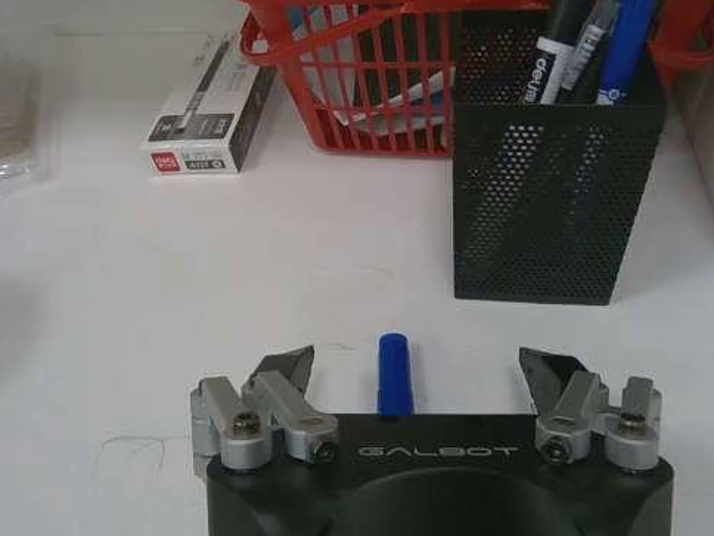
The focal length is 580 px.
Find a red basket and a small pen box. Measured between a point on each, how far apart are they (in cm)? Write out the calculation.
Red basket: pixel (369, 19), depth ≈ 26.4 cm
Small pen box: pixel (214, 115), depth ≈ 36.5 cm
Gap across the image ≈ 10.4 cm
Depth gap = 36.5 − 26.4 = 10.1 cm
Total distance = √(gap across the image² + depth gap²) = √(10.4² + 10.1²) = 14.5 cm
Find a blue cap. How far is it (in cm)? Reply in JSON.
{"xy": [393, 372], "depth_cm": 23.5}
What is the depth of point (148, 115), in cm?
41.2
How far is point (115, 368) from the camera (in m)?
0.267
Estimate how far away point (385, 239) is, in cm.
30.8
